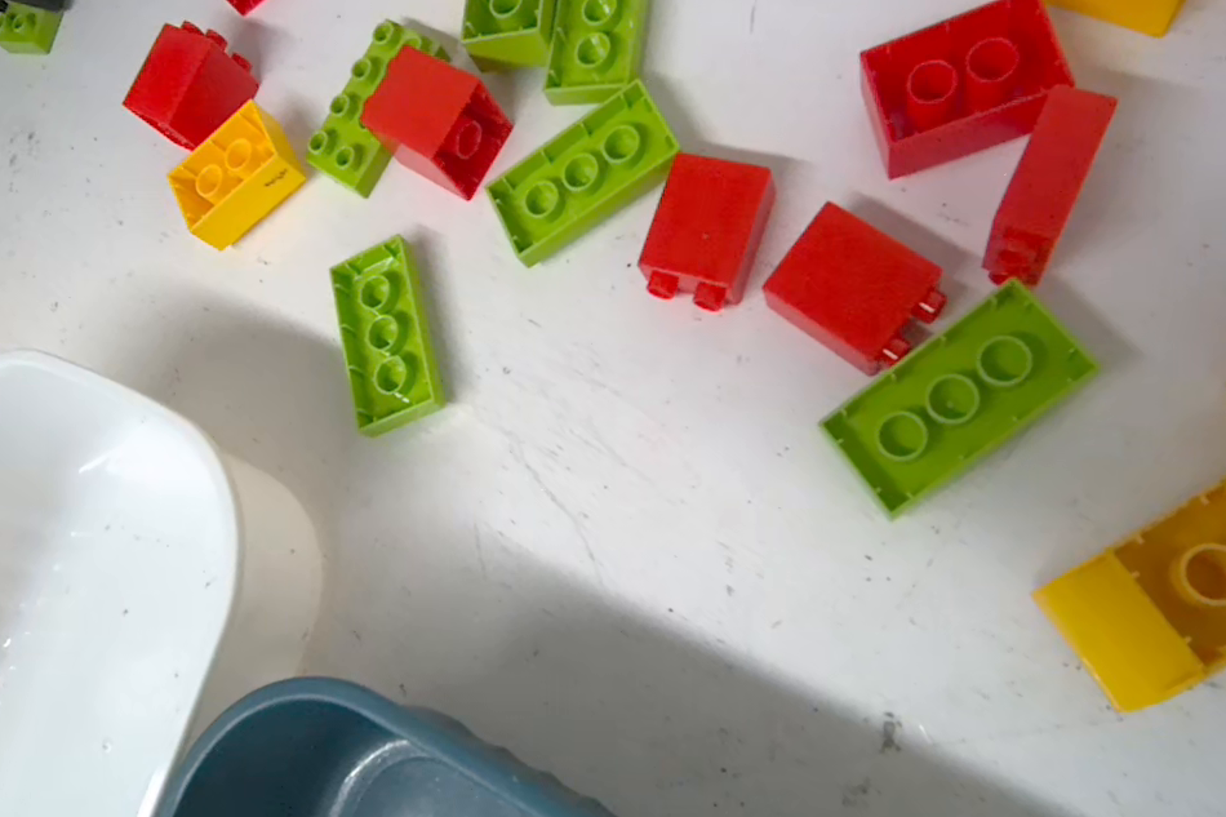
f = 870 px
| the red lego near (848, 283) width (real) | 39 mm |
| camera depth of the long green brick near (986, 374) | 234 mm |
